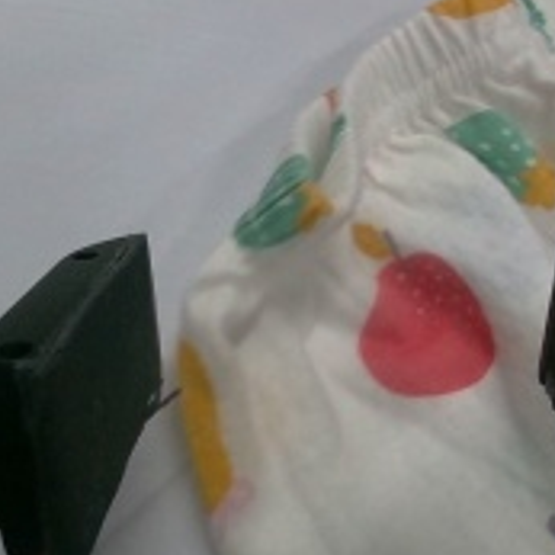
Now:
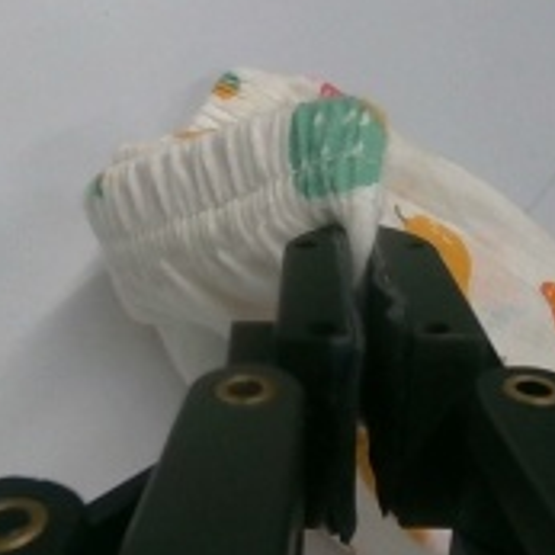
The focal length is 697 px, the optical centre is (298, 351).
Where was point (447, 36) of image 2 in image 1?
out of view
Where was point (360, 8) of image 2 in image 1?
out of view
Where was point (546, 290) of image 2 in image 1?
out of view
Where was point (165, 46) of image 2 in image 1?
out of view
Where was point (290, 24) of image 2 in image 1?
out of view
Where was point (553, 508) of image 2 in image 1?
on the gripper
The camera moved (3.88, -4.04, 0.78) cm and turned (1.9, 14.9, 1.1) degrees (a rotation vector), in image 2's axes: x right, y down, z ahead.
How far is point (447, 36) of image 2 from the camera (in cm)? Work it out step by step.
In image 1: out of view, so can't triangulate
Depth by eye ≈ 29.3 cm
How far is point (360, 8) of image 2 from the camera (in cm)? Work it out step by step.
In image 1: out of view, so can't triangulate
Depth by eye ≈ 27.2 cm
